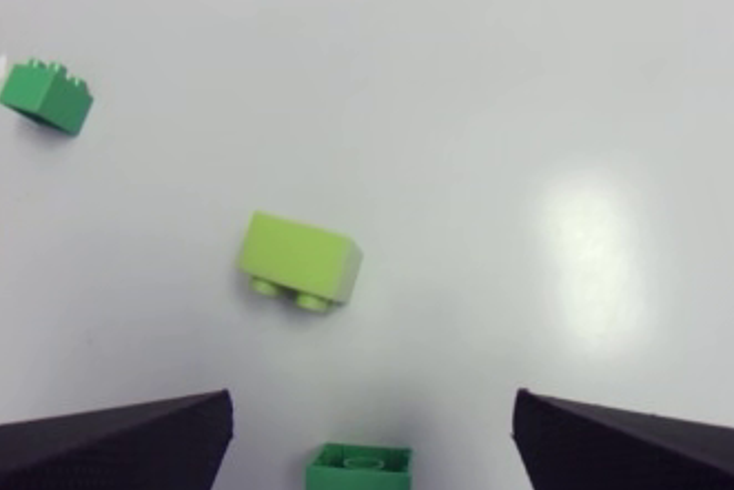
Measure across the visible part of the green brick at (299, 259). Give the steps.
Actual size ≈ 1.9 cm
Endpoints: (291, 288), (310, 226)
Apparent size = √((310 − 291)² + (288 − 226)²) = 65 px
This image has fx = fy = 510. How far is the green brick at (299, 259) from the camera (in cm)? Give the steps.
Depth = focal length × actual size ÷ apparent size = 510 × 1.9 ÷ 65 = 14.9 cm
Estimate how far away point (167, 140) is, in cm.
18.8
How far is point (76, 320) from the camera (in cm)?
18.5
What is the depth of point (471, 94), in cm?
17.9
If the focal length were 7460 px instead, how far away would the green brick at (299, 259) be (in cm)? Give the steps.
Depth = focal length × actual size ÷ apparent size = 7460 × 1.9 ÷ 65 = 218.1 cm
